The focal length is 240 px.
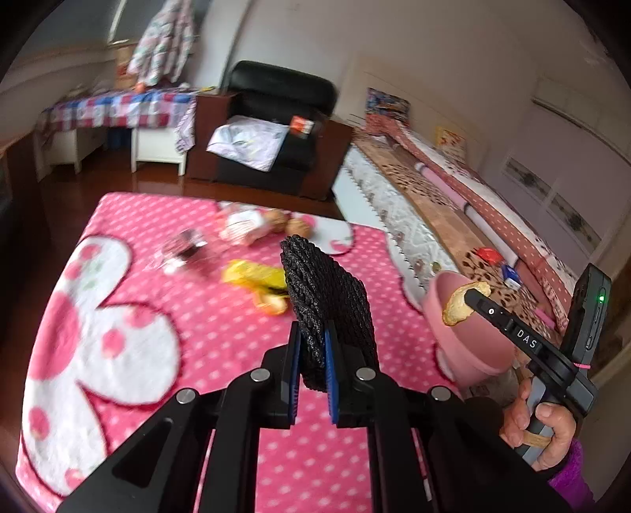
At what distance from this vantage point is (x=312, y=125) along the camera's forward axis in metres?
1.463

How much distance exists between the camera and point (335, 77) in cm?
152.2

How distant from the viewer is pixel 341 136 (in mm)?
1256

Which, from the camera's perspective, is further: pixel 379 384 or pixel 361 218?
pixel 361 218

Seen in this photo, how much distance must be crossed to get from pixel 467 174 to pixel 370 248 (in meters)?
0.869

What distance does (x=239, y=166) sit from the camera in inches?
50.31

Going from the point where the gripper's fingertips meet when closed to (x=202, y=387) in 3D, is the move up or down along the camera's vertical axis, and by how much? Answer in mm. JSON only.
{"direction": "down", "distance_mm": 72}

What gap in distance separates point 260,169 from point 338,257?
1.098 meters

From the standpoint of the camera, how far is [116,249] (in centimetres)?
23.9

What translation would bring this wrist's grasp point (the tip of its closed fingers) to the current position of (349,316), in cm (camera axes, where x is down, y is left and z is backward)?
(-0.7, -2.1, -0.7)

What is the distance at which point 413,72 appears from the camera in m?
1.445

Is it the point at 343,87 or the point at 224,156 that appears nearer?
the point at 224,156

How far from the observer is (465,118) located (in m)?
1.755

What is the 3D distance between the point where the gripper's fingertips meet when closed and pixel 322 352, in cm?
2.0

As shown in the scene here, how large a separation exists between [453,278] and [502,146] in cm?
302.2

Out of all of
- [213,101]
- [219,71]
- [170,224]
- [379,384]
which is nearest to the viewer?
[379,384]

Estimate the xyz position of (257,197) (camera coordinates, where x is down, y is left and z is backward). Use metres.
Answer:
(-0.413, 0.332, -1.372)

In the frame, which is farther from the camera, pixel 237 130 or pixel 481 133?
pixel 481 133

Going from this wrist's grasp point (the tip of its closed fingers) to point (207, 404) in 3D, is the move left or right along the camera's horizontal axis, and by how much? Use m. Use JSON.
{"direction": "left", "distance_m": 0.035}

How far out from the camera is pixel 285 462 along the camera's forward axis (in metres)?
0.157

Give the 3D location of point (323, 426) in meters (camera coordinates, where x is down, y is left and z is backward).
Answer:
(0.149, -0.010, -0.193)

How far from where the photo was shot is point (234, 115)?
50.37 inches

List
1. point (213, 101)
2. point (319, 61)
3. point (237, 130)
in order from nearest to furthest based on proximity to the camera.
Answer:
point (213, 101), point (237, 130), point (319, 61)

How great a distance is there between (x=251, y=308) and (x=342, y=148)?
4.319ft

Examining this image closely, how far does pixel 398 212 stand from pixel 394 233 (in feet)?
0.272

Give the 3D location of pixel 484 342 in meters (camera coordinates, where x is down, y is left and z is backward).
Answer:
(0.158, -0.360, -0.402)

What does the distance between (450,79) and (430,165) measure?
1.473 metres
